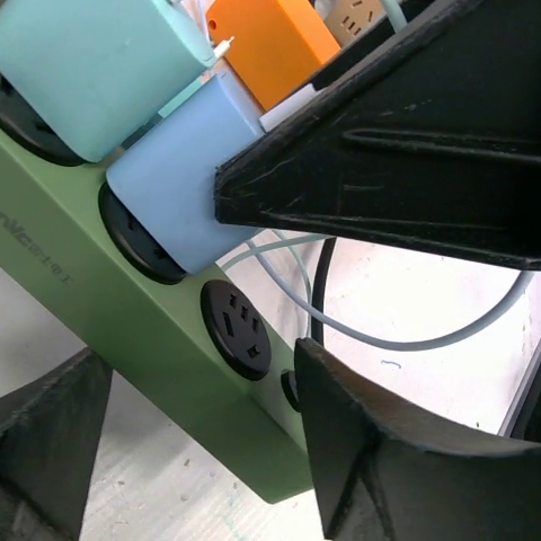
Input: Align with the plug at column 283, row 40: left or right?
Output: I'm going with right.
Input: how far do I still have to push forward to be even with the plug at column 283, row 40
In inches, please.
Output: Still 7.3 in.
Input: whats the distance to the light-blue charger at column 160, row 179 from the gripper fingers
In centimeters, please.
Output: roughly 6.0 cm
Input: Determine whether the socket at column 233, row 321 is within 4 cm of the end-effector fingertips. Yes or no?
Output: Yes.
